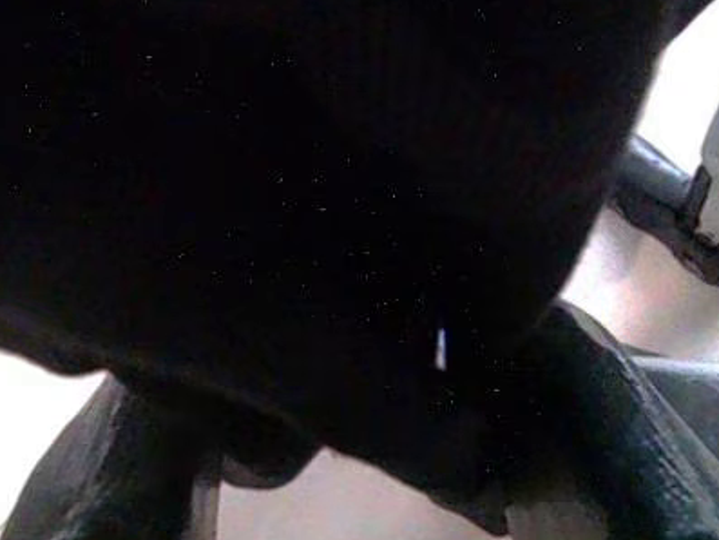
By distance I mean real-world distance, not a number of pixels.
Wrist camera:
Query: distance between the spot at [86, 468] and the spot at [290, 318]?
Result: About 0.023 meters.
Query: If I'm looking through this camera, how far away is the spot at [652, 403]?
Result: About 0.071 meters.
Query: What's the range from the camera to the spot at [290, 318]?
Result: About 0.062 meters.
Query: Of the two, the spot at [109, 357] and the spot at [672, 225], which one is farther back?
Result: The spot at [672, 225].
Query: The spot at [393, 386] is how far from the camera?
Result: About 0.069 meters.
Query: I'd like the distance from the camera to the spot at [86, 468].
Result: About 0.063 meters.
